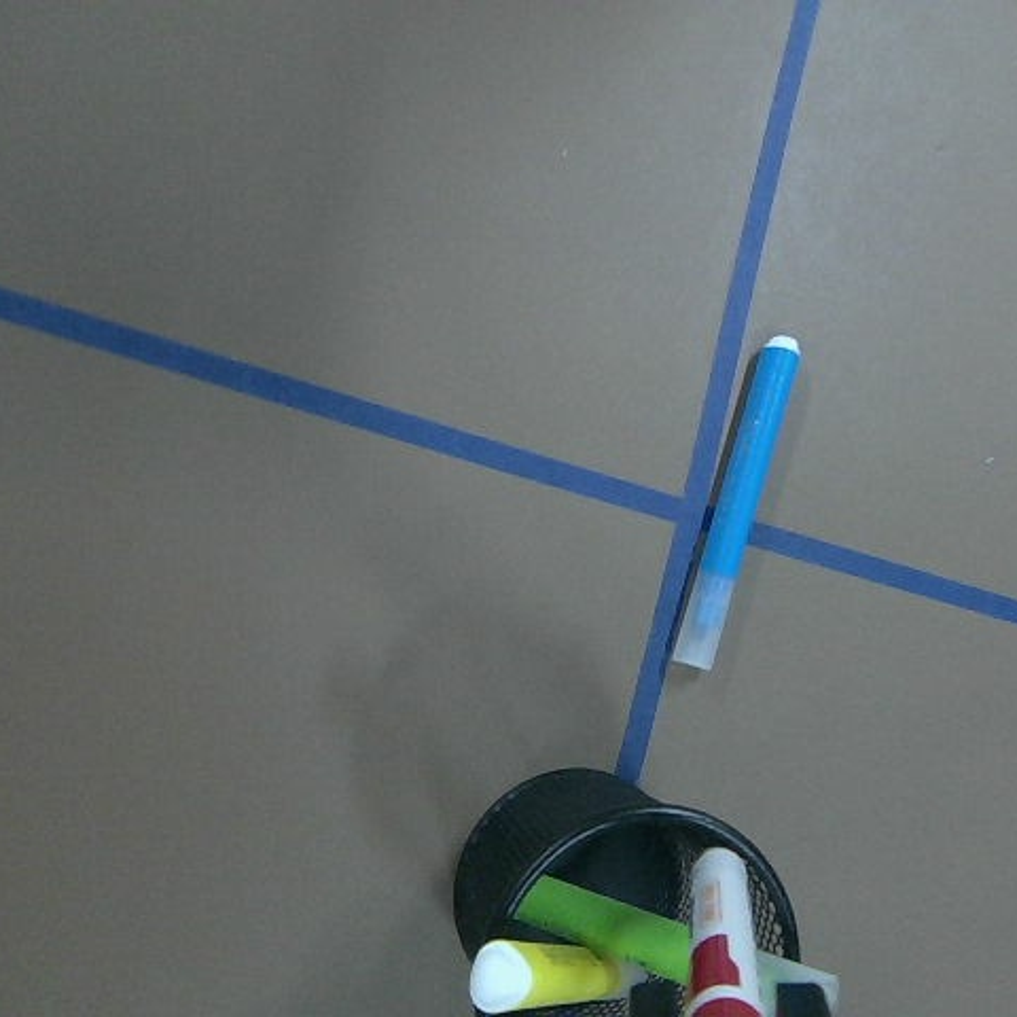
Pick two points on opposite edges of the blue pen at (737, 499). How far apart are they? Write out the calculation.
Real span: about 13.2 cm
Opposite edges: (690, 663), (784, 337)
Apparent span = sqrt((784 - 690)^2 + (663 - 337)^2) = 339 px
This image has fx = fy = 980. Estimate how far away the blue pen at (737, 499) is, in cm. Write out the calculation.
Distance = focal length * real span / apparent span = 980 * 13.2 / 339 = 38.2 cm
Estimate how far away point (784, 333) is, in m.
0.401
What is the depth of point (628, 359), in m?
0.380
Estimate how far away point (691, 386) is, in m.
0.387
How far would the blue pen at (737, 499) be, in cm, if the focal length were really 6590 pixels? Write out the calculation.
Distance = focal length * real span / apparent span = 6590 * 13.2 / 339 = 256.6 cm
